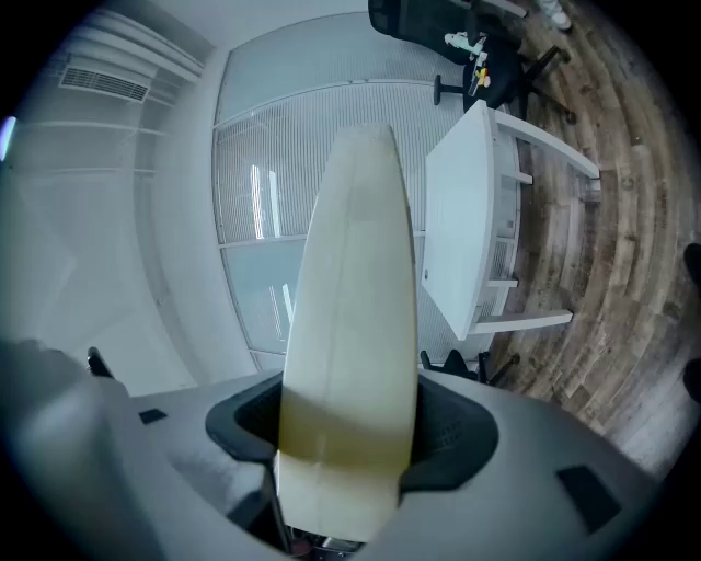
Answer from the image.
For this image, is the box at column 356, row 286 less than 4 centimeters away from the camera?
No

What's the distance from my viewpoint to the table at column 466, row 218? Tell me briefly.
Close to 46.3 centimeters.

Which is the far one, pixel column 475, row 322 or pixel column 484, row 254? Answer in a sentence.
Pixel column 475, row 322 is the farther one.

Let me know the depth of pixel column 256, row 319. Answer in a sentence.
Its depth is about 135.0 centimeters.

Depth reading at pixel column 280, row 214? Answer in a sentence.
It's 103.0 centimeters away.

How far are the table at column 466, row 218 and the box at column 356, row 286 from each other? Tell me briefly.
Roughly 56.5 centimeters.

